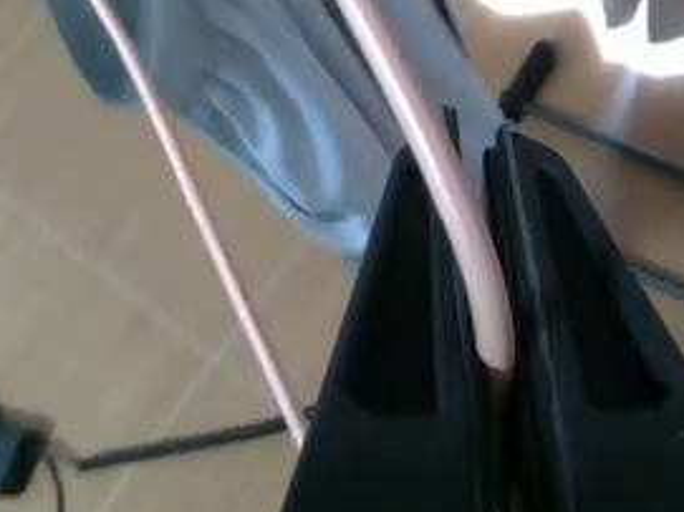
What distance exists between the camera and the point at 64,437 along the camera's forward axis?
1258mm

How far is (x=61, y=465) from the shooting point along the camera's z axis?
1.246 m

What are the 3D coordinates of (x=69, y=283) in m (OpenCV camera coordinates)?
(-0.425, 0.041, 1.342)

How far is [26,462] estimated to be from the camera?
1254 millimetres

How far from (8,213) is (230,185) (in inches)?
15.95

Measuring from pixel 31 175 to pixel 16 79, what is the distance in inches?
8.34

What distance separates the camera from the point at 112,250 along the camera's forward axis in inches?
52.53

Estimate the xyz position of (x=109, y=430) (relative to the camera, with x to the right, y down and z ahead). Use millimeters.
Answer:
(-330, 248, 1237)

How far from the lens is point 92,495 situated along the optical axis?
1213 mm

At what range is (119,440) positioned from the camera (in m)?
1.225

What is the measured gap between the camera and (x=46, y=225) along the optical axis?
139.3cm

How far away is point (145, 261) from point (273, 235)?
0.212 metres

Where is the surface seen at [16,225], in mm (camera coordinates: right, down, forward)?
(-537, -54, 1415)

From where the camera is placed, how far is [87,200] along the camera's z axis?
4.533ft

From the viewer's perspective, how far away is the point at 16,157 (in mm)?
1465

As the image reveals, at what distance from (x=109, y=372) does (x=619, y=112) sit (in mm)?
840
